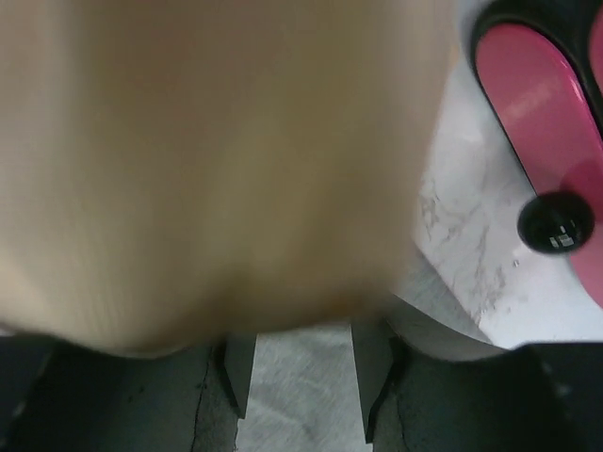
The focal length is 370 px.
| camera-to-pixel x=576, y=271 distance | 0.212 metres. |
| camera-to-pixel x=541, y=307 distance | 0.227 metres. |
| camera-to-pixel x=525, y=81 distance | 0.147 metres. |
| camera-to-pixel x=481, y=187 distance | 0.197 metres. |
| camera-to-pixel x=444, y=341 distance | 0.077 metres. |
| camera-to-pixel x=507, y=294 distance | 0.220 metres. |
